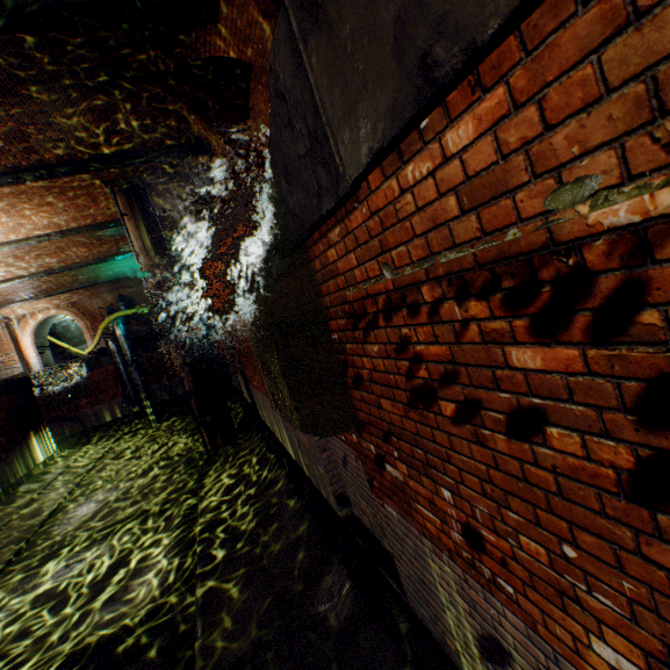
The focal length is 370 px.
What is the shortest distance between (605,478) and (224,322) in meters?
14.4

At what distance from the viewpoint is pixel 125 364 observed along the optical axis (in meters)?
24.8

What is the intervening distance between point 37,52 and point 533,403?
9565mm

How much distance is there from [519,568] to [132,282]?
100ft

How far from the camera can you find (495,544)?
1.89 meters

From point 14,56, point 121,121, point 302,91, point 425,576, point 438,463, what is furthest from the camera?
point 121,121

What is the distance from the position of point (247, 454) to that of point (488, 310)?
425 inches

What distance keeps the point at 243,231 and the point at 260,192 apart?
13.5m

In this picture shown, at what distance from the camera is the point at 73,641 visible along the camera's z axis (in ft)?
21.3

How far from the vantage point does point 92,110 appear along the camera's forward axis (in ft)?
28.2

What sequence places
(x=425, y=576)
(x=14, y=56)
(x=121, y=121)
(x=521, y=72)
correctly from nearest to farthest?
(x=521, y=72)
(x=425, y=576)
(x=14, y=56)
(x=121, y=121)

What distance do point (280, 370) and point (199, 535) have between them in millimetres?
4634

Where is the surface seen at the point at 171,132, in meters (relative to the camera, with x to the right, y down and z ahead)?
(-4.51, -5.60, 10.14)

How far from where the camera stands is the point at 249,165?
11.1 m

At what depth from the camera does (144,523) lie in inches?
392

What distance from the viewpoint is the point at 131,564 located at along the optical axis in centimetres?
837

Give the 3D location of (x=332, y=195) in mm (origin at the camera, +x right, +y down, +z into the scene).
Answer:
(-11, -768, 2018)

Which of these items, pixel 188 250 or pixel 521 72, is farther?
pixel 188 250

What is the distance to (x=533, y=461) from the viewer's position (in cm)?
144

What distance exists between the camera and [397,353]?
2.15m

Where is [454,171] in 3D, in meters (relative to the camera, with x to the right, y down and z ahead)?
(0.42, -0.58, 1.30)

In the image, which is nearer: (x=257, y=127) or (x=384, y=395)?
(x=384, y=395)

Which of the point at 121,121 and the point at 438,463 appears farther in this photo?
the point at 121,121
